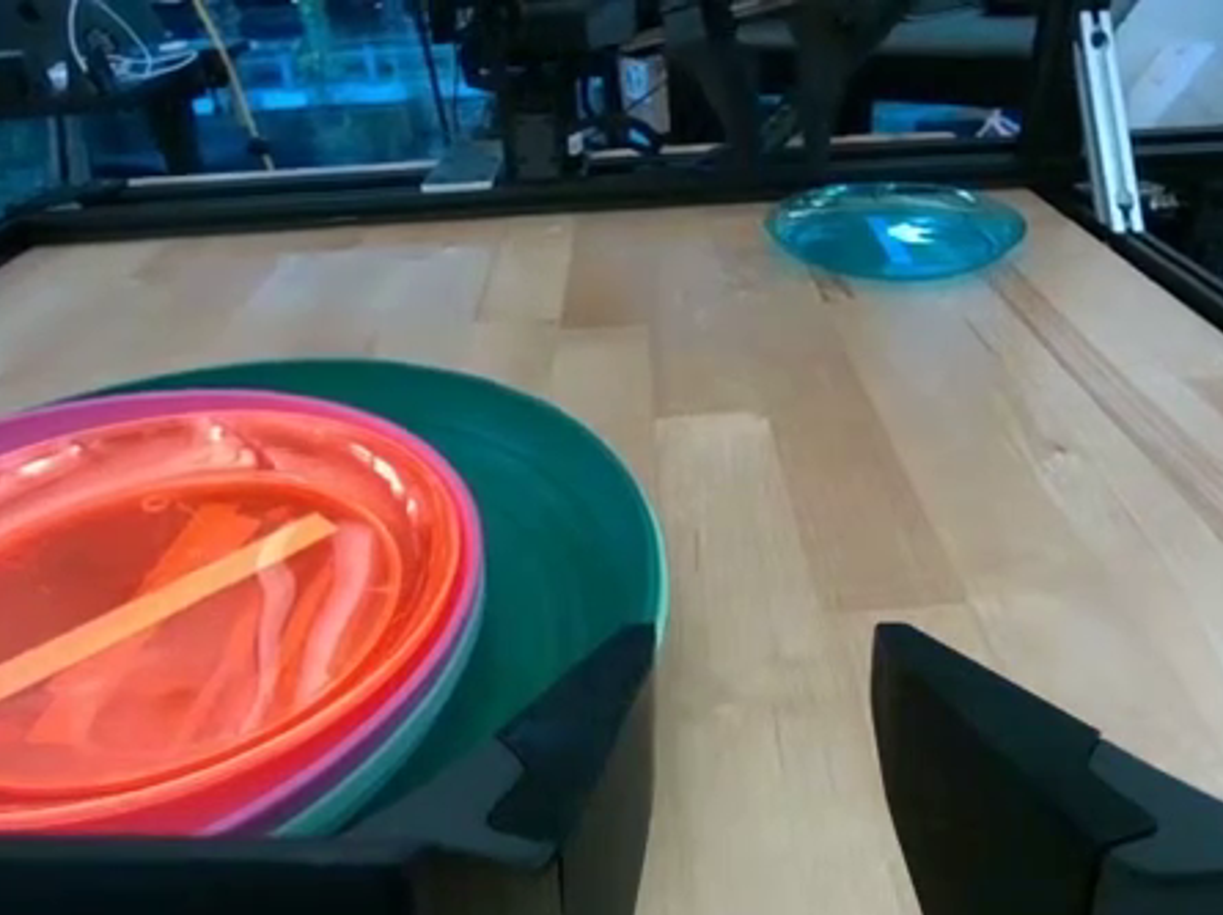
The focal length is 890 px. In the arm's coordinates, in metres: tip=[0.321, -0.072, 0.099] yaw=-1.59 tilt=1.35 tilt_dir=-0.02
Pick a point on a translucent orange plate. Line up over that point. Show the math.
Translucent orange plate: pixel (149, 619)
Spot straight below the gripper: below the picture
Offset right in the picture ≈ -0.146 m
Offset up in the picture ≈ 0.092 m
Picture right, in the arm's axes = (cos(yaw), sin(yaw)) = (cos(-1.59), sin(-1.59)) = (-0.019, -1.000)
Picture up, in the arm's axes = (-sin(yaw), cos(yaw)) = (1.000, -0.019)
Move = offset right × picture right + offset up × picture up = -0.146 × (-0.019, -1.000) + 0.092 × (1.000, -0.019) = (0.095, 0.144) m
New position = tip + move = (0.321, -0.072) + (0.095, 0.144) = (0.416, 0.072) m
Length of the move = √(0.095² + 0.144²) = 0.173 m
Already lined up (within 0.02 m)? 0.173 ≥ 0.02, so no
